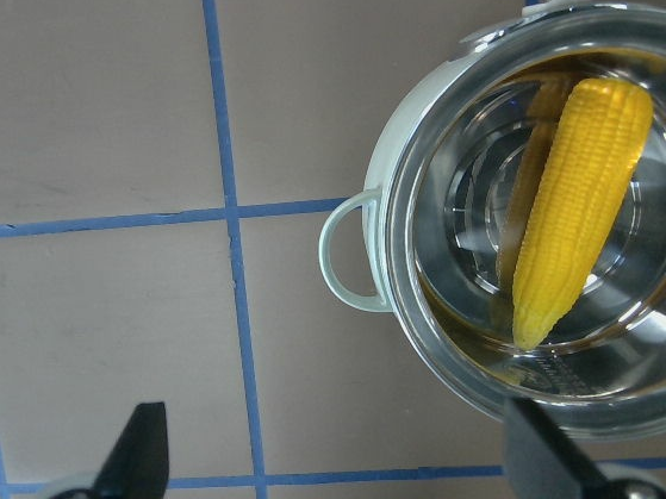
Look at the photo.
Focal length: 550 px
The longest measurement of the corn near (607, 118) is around 17.9 cm.
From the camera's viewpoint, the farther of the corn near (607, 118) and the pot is the pot.
